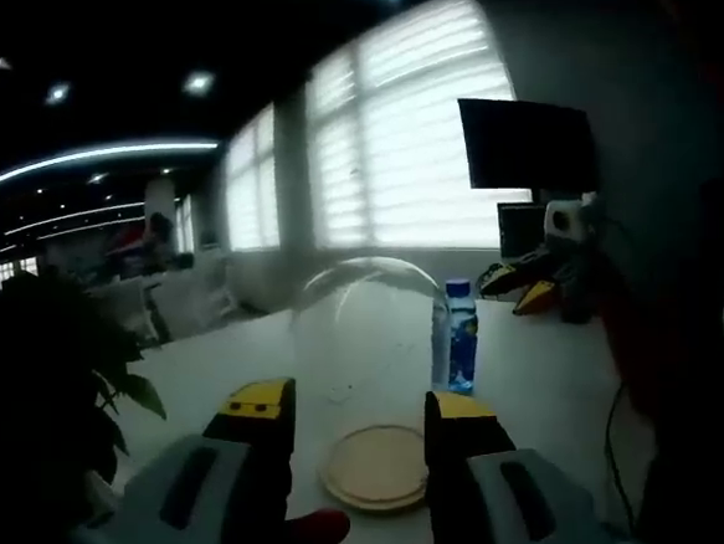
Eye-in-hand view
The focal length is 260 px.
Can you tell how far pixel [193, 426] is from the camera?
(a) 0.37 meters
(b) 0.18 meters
a
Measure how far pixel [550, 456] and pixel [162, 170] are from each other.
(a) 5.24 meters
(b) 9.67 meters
a
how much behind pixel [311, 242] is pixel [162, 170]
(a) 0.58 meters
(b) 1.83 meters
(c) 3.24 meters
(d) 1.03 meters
d
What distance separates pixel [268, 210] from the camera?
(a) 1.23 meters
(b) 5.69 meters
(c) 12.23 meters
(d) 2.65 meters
d
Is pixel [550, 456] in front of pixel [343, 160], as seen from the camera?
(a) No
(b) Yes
b
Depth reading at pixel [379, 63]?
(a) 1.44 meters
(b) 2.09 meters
a
